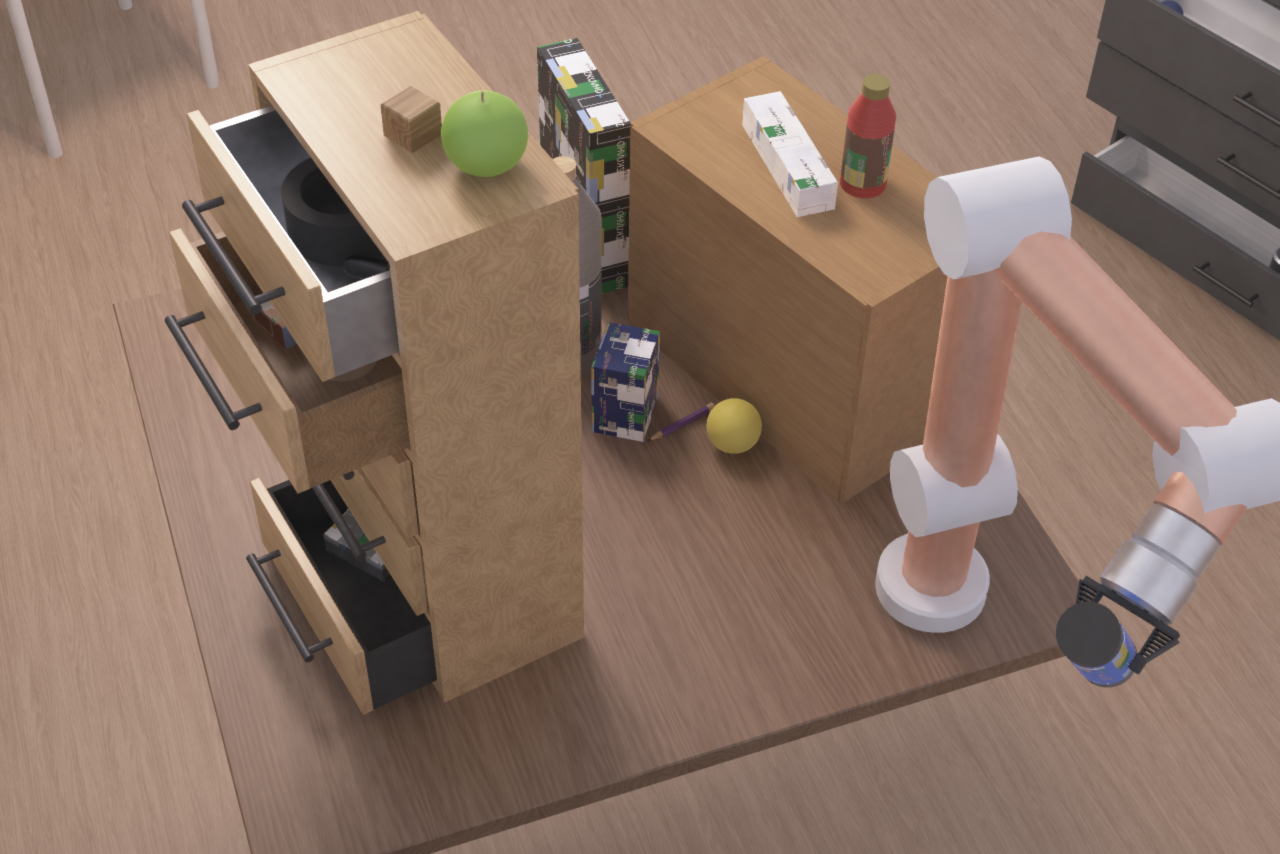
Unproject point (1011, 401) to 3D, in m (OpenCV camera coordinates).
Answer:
(0.687, -0.047, 3.404)

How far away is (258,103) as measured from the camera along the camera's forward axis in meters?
1.719

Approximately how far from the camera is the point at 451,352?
1626 mm

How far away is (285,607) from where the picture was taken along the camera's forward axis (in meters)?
1.980

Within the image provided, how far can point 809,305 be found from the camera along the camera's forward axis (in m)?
2.037

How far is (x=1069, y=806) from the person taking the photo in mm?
2820

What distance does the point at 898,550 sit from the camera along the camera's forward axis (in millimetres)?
2093

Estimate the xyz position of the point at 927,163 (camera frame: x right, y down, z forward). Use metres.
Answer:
(0.605, -0.555, 3.874)

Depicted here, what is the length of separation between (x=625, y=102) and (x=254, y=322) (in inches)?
90.14

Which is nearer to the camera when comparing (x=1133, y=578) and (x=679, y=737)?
(x=1133, y=578)

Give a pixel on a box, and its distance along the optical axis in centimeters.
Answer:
(625, 381), 217.8 centimeters

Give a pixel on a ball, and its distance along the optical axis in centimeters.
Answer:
[734, 426], 218.9 centimeters

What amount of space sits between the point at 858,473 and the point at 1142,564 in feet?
1.759

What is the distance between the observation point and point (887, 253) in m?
2.010

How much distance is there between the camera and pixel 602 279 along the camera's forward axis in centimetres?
240.7

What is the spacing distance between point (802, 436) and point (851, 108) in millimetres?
398

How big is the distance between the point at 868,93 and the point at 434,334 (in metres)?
0.638

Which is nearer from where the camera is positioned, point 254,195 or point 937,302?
point 254,195

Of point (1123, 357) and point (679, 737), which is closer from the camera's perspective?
point (1123, 357)
